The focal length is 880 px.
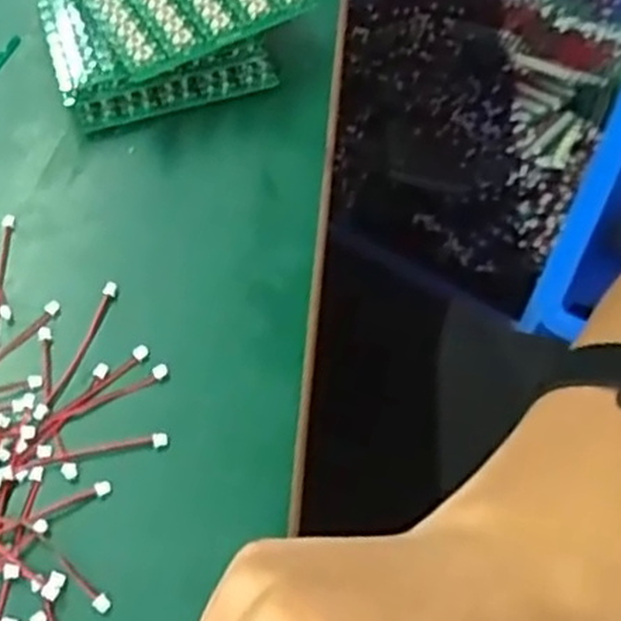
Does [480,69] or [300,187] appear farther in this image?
[480,69]

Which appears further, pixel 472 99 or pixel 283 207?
pixel 472 99

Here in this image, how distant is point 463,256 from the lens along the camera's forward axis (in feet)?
2.81

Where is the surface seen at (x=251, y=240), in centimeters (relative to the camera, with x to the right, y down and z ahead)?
(-2.4, -2.8, 35.2)

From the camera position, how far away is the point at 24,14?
39.2 cm

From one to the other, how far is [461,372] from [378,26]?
489 millimetres

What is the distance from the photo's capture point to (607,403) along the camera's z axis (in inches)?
10.87

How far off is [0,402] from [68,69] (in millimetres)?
142

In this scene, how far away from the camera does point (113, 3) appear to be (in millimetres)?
354

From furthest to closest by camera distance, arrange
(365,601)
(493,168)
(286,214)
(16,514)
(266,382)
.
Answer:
(493,168) > (286,214) > (266,382) > (16,514) > (365,601)

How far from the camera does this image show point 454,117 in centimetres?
84.8

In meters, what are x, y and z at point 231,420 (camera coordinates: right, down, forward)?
(-0.029, 0.039, 0.320)

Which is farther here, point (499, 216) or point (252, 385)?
point (499, 216)

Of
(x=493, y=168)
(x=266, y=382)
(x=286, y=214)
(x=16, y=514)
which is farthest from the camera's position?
(x=493, y=168)

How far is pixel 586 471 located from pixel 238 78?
214 millimetres

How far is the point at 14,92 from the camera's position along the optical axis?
37.2 centimetres

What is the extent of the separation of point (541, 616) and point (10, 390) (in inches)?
7.57

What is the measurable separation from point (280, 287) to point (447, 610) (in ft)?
0.53

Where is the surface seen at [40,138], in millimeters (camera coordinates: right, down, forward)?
(-115, -73, 362)

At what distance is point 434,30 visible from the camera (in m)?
0.87

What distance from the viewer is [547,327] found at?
617 mm

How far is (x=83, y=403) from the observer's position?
31.6 centimetres

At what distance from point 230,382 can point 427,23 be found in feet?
2.14
